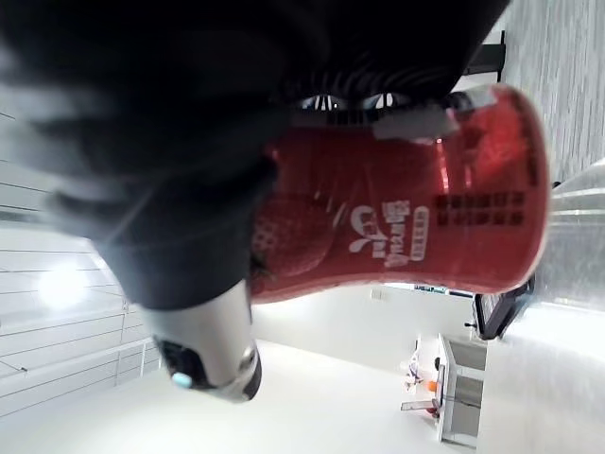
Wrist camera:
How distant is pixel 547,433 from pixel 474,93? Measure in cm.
~37.0 cm
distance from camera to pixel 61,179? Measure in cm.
~5.3 cm
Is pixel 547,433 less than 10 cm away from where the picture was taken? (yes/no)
no
